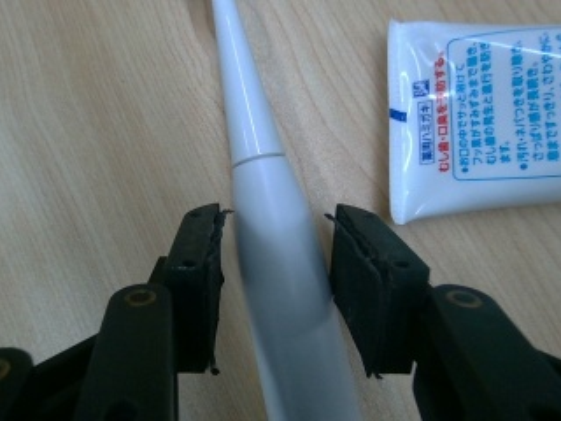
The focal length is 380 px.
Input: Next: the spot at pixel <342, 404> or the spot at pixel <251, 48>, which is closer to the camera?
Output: The spot at pixel <342, 404>.
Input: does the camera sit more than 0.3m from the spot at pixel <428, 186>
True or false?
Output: False.
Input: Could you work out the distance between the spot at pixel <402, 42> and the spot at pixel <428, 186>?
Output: 0.044m.
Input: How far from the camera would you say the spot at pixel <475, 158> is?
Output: 0.111m.
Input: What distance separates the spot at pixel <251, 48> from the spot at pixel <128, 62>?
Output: 0.042m.
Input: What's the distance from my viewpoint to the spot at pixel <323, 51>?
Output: 0.127m.
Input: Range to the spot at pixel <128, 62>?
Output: 0.125m.
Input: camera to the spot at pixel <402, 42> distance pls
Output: 0.118m.
